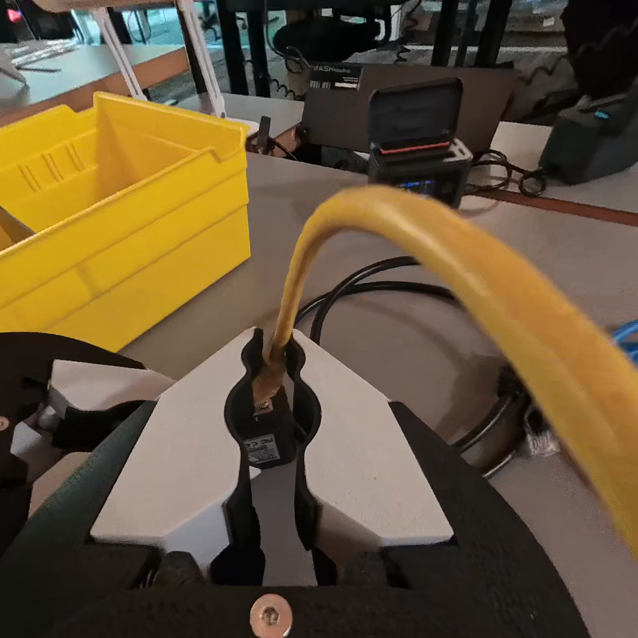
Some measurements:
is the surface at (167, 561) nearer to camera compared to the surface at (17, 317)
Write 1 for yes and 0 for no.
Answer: 1
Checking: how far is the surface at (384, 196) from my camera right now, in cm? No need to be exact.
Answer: 6
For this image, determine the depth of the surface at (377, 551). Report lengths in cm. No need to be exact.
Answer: 6
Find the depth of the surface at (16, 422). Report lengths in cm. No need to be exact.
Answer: 13
